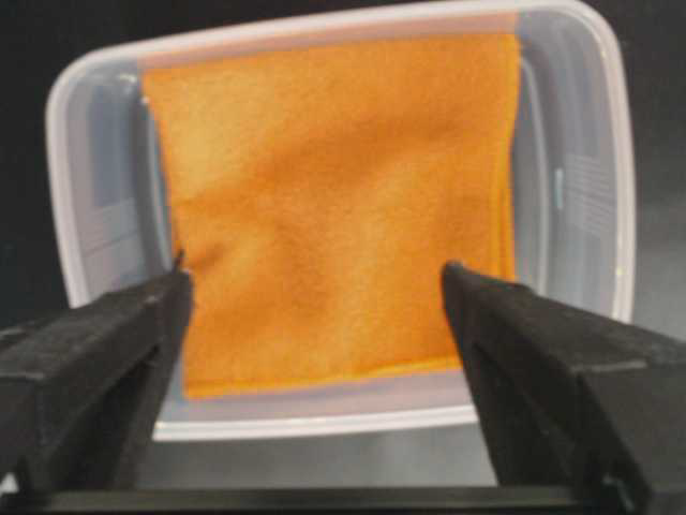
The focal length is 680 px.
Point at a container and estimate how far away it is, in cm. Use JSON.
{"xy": [572, 160], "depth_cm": 28.3}
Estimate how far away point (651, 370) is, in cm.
8.8
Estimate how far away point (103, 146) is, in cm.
28.5
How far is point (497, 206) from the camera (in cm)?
29.7
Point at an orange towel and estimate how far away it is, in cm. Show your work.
Location: (332, 172)
Edges: (176, 231), (509, 194)
Apparent span = √((509 - 176)² + (231 - 194)²) = 335 px
Real span ≈ 14.8 cm
Distance from the camera = focal length × real span / apparent span = 680 × 14.8 / 335 = 30.0 cm
